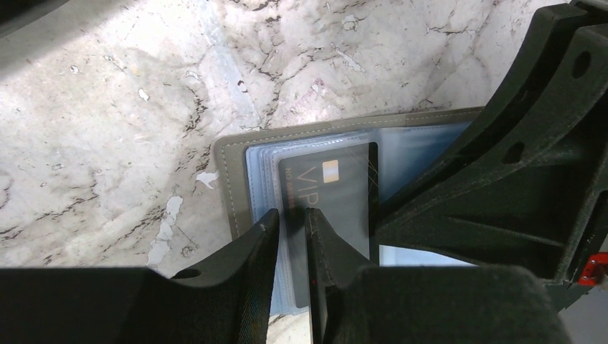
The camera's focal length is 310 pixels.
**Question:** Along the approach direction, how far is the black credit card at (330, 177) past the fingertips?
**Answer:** 1.9 cm

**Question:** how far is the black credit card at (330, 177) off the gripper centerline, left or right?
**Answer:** right by 1.9 cm

